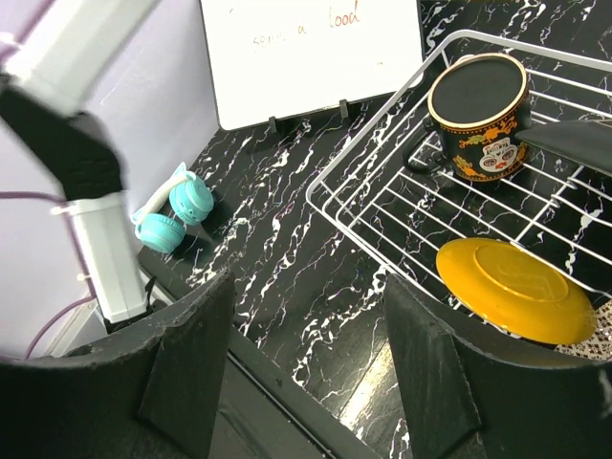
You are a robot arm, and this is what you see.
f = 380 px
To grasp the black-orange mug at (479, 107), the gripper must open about 0.11 meters.
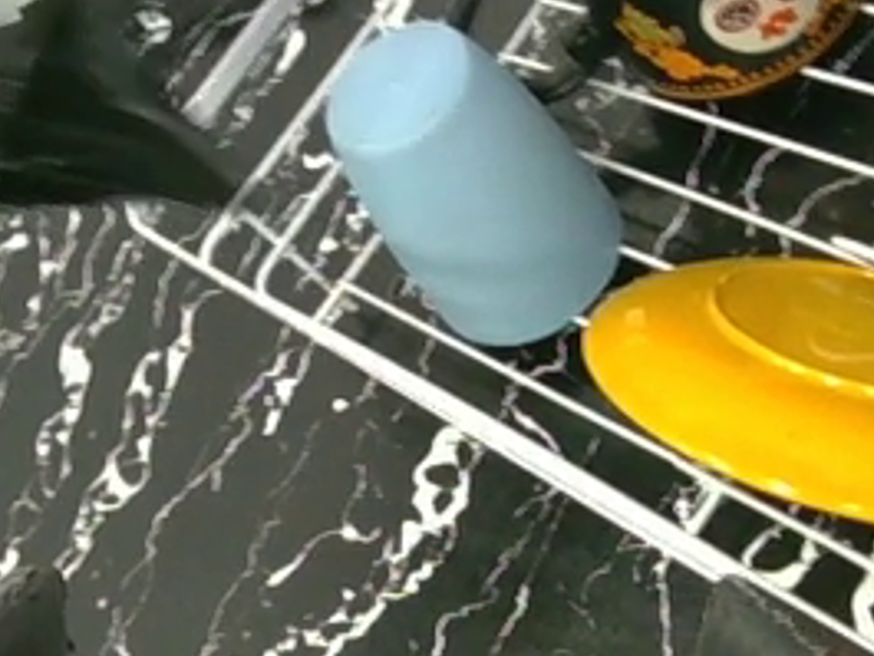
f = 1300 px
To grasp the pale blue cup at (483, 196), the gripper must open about 0.07 meters.
